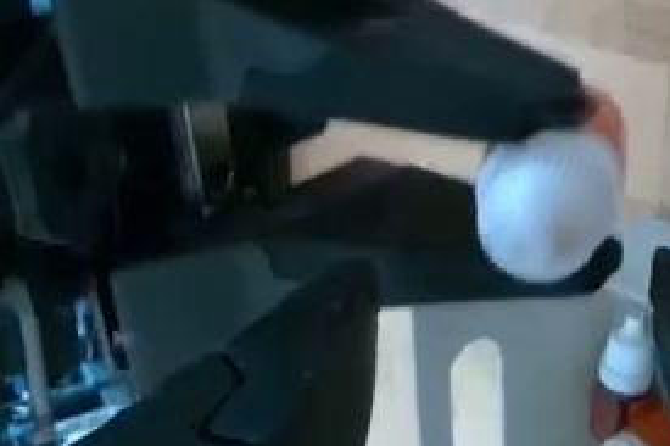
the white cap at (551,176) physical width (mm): 16
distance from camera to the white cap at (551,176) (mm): 89
